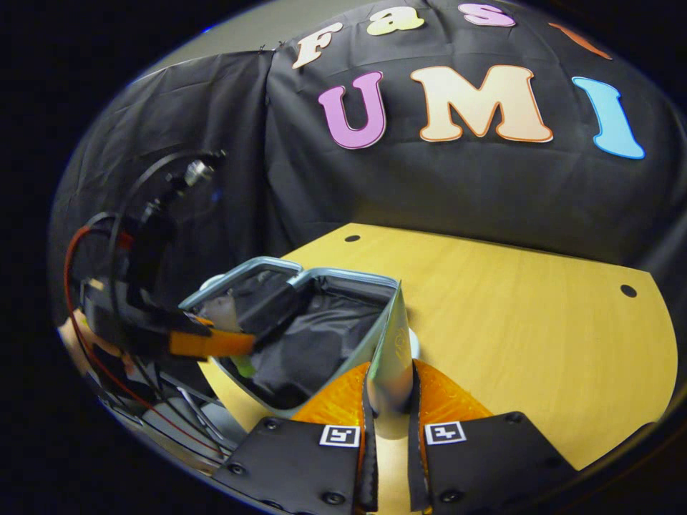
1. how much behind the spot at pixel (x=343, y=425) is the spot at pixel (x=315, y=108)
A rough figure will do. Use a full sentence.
The distance from the camera to the spot at pixel (x=315, y=108) exceeds that to the spot at pixel (x=343, y=425) by 0.62 meters.
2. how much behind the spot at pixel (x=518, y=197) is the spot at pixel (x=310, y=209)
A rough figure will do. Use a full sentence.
The distance from the camera to the spot at pixel (x=310, y=209) exceeds that to the spot at pixel (x=518, y=197) by 0.53 meters.
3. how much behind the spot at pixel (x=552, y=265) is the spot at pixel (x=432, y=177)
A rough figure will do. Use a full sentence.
The distance from the camera to the spot at pixel (x=432, y=177) exceeds that to the spot at pixel (x=552, y=265) by 0.19 meters.
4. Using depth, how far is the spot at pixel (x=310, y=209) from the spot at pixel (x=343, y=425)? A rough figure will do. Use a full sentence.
A straight line from the spot at pixel (x=310, y=209) to the spot at pixel (x=343, y=425) would be 0.97 meters long.
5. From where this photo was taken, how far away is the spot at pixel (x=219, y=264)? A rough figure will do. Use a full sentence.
The camera is separated from the spot at pixel (x=219, y=264) by 1.04 meters.
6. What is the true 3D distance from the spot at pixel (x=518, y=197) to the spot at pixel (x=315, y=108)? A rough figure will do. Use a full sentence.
The distance separating the spot at pixel (x=518, y=197) and the spot at pixel (x=315, y=108) is roughly 0.78 meters.
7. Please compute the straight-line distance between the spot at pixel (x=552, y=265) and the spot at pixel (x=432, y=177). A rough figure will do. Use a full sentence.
Taking depth into account, the spot at pixel (x=552, y=265) and the spot at pixel (x=432, y=177) are 0.44 meters apart.
